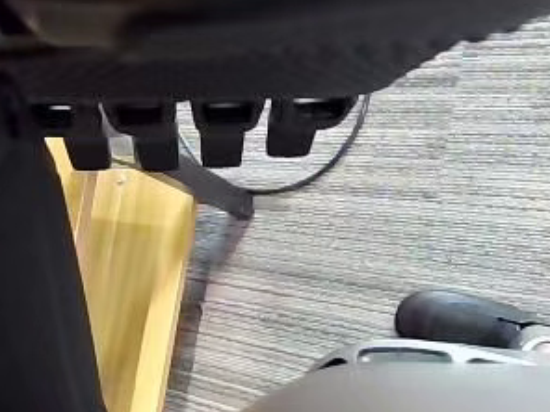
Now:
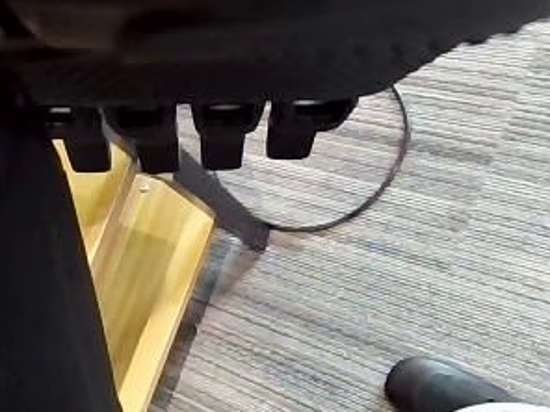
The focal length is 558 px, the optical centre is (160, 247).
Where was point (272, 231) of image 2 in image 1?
[255, 196]
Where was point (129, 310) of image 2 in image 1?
[128, 301]
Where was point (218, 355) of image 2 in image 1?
[227, 329]
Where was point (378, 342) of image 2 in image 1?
[380, 284]
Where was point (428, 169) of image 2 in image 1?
[396, 103]
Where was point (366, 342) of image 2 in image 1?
[369, 286]
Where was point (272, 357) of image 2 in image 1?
[279, 320]
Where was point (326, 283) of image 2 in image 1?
[318, 236]
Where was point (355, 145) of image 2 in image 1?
hidden
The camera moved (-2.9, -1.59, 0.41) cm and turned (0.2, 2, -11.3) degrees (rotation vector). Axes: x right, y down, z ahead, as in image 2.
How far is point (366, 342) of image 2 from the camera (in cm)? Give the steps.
Match in image 1: (369, 286)
Lens distortion: small
With the camera's turn undone = (369, 286) rotated by (-0.2, -2, 11.3) degrees = (336, 325)
Parallax in x = 336 - 366 = -30 px
Pixels from centre = 336 - 160 = 176 px
Depth = (focal length × move right - pixels from centre × move ahead) / parallax = (558 × (-2.9) - 176 × 0.41) / (-30) = (-1618.2 - 72.16) / (-30) = -1690.36 / (-30) = 56.3 cm
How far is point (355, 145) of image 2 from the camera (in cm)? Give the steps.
Match in image 1: hidden, so can't triangulate
Depth by eye ≈ 60.5 cm
